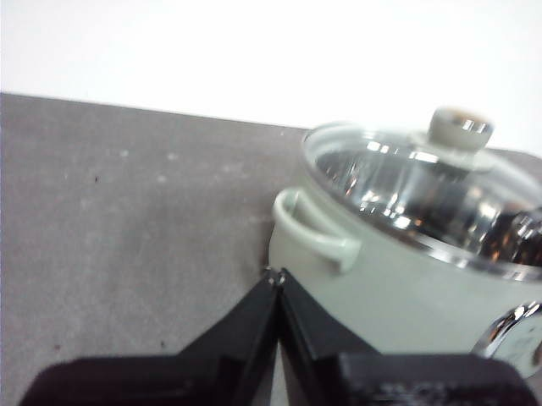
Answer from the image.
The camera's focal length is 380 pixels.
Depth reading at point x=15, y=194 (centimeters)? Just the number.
39.7
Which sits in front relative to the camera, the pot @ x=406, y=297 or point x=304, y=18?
pot @ x=406, y=297
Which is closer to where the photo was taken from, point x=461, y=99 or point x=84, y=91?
point x=84, y=91
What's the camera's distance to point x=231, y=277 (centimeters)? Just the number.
36.5
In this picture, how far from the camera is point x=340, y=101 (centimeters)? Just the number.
79.6
